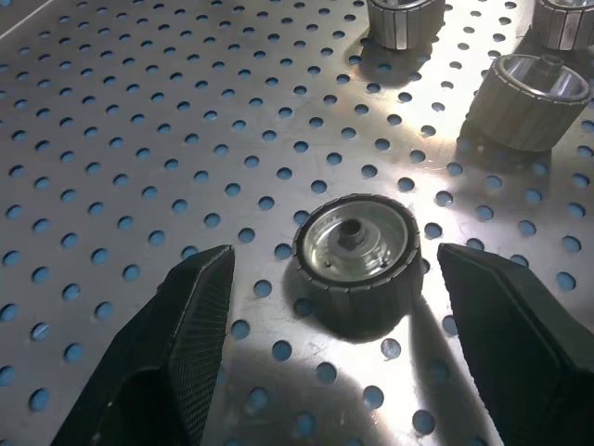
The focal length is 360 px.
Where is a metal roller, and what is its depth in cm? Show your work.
Position in the image: (529, 99)
Endpoints: (495, 139), (559, 58)
Apparent size = √((559 - 495)² + (139 - 58)²) = 103 px
Physical size ≈ 3.6 cm
Distance from the camera = focal length × physical size / apparent size = 360 × 3.6 / 103 = 12.6 cm
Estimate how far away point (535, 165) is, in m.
0.138
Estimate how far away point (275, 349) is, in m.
0.109
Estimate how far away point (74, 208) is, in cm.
13.9
